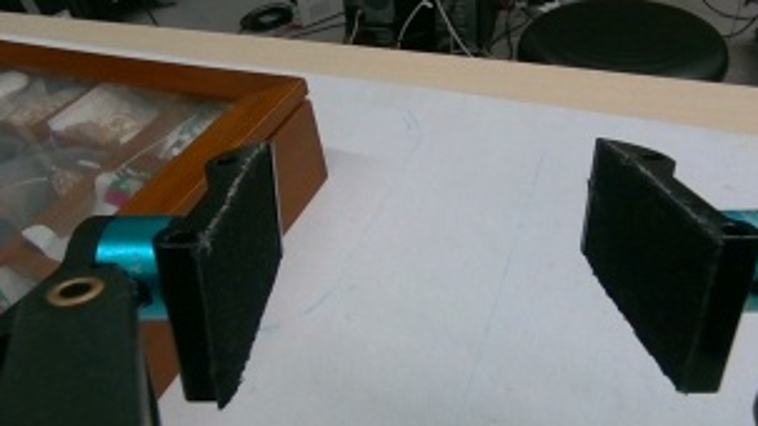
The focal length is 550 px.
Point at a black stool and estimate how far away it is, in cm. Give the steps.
Location: (609, 33)
Edges: (528, 25), (727, 45)
Size in pixels = √((727 − 528)² + (45 − 25)²) = 200 px
Real size ≈ 29.6 cm
Depth = focal length × real size ÷ size in pixels = 550 × 29.6 ÷ 200 = 81.4 cm
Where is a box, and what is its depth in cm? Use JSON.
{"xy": [23, 139], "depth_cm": 27.3}
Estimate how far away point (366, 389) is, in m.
0.210
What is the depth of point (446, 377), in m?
0.210
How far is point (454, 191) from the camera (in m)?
0.287
